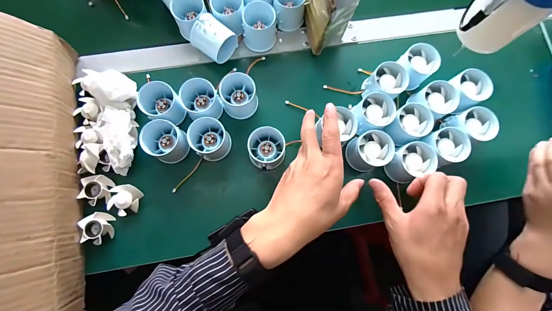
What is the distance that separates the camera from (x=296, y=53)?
43.6 cm

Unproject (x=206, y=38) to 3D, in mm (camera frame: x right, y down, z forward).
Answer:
(-103, -174, 381)

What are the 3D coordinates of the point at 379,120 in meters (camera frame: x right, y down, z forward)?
(0.152, -0.051, 0.375)

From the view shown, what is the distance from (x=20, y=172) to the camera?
302 millimetres

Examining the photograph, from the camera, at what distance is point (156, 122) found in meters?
0.37

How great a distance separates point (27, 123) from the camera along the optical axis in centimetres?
31.2

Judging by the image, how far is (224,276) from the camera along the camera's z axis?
0.849ft

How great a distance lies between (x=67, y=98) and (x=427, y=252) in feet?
1.72

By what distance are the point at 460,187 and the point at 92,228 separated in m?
0.49

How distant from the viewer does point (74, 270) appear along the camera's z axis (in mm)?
336

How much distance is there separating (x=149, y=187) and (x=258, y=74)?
245 millimetres

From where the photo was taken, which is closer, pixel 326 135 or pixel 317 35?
pixel 326 135

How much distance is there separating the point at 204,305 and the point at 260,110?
0.28 m

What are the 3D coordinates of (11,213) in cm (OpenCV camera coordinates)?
(-29.7, 6.5, 28.7)

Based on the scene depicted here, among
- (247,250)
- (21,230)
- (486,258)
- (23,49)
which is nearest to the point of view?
(247,250)

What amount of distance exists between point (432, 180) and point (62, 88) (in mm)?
516

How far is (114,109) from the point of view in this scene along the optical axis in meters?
0.37

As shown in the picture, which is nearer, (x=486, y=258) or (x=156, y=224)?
(x=156, y=224)

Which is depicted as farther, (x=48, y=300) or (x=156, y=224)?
(x=156, y=224)

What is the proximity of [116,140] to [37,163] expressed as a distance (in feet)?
0.29

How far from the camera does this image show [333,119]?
0.32m

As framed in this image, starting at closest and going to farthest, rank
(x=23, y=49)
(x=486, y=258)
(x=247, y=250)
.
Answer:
(x=247, y=250), (x=23, y=49), (x=486, y=258)

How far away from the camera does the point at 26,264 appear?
289 mm
